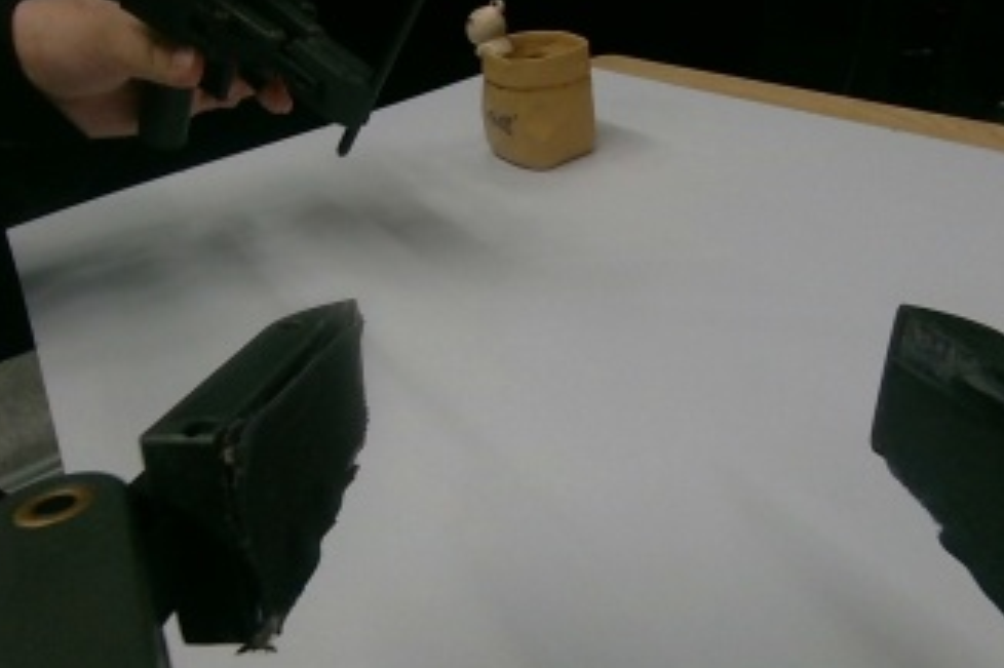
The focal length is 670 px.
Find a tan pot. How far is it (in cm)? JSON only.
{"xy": [537, 93], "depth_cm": 43.4}
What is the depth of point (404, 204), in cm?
44.5
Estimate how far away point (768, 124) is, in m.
0.49
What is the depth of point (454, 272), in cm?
36.7
